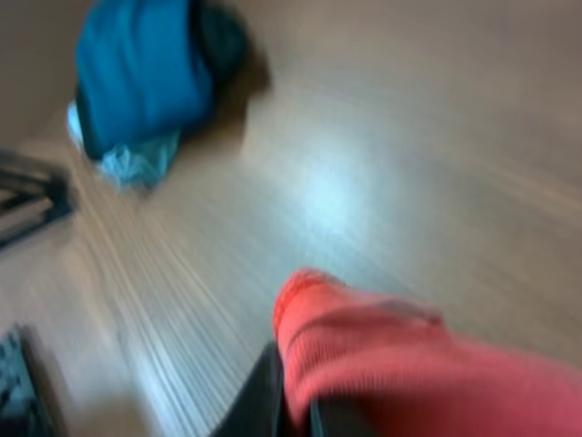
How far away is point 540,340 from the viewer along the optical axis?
28.6 centimetres

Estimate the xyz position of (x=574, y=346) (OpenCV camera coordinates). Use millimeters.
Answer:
(205, 92, 276)

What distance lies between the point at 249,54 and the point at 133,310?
0.397 m

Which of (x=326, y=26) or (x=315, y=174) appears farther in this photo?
(x=326, y=26)

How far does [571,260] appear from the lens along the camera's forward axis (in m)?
0.300

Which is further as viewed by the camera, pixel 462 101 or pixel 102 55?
pixel 102 55

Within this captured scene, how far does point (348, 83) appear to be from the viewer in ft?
1.581

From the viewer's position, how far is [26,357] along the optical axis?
50.2 cm

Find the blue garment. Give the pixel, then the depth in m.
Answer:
[148,73], 0.489 m

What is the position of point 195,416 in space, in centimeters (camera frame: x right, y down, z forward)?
(-9.0, 18.8, 37.5)

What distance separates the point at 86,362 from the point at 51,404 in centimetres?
5.9

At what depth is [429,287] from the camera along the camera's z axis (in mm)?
337

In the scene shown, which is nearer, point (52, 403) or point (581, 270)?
point (581, 270)

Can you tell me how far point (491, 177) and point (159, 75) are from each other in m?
0.393

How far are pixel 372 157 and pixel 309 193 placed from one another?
78mm

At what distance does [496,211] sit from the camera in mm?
340

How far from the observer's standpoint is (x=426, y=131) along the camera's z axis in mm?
406

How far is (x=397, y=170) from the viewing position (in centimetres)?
40.1
